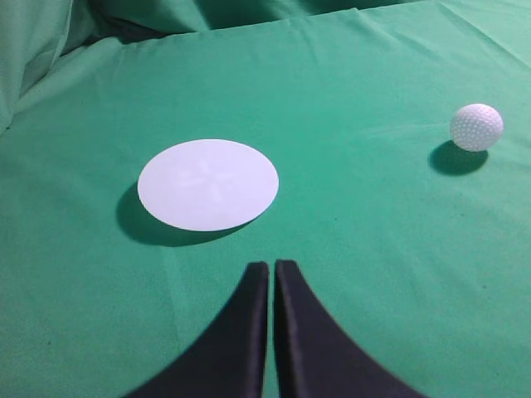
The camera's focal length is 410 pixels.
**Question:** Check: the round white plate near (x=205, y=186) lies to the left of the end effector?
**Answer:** Yes

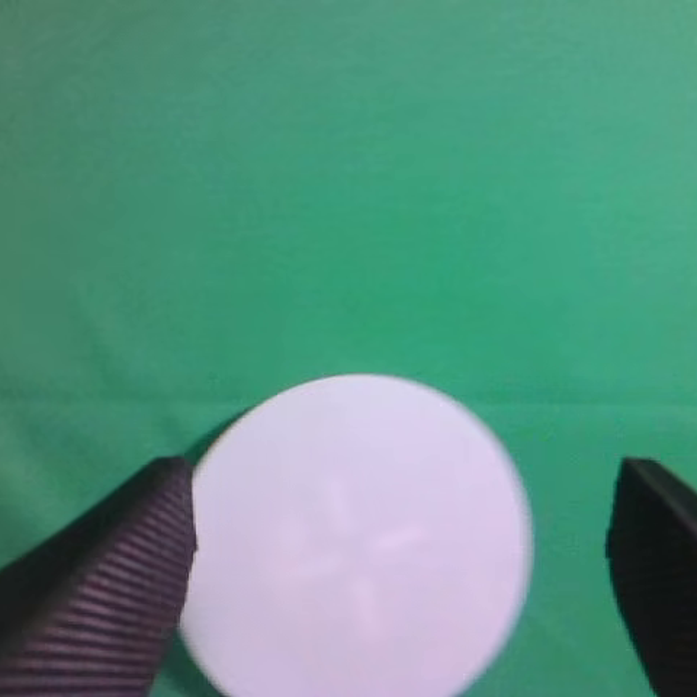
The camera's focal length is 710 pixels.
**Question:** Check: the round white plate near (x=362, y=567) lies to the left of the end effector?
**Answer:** Yes

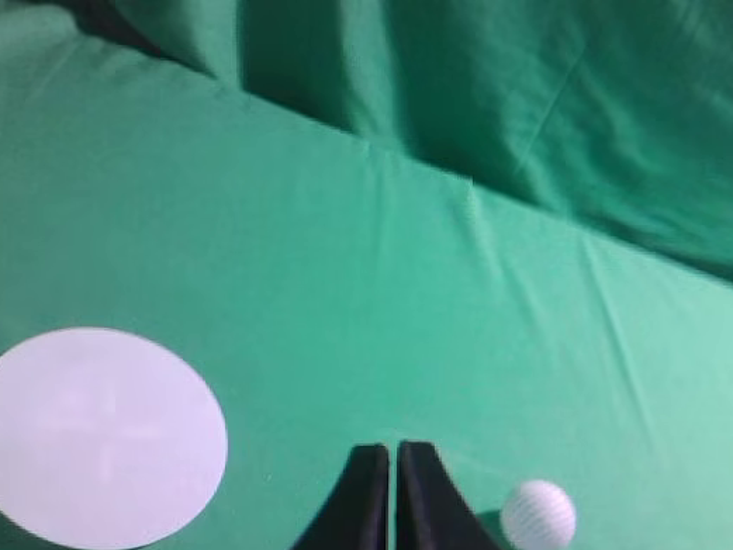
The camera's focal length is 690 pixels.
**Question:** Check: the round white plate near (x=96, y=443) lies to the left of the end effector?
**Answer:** Yes

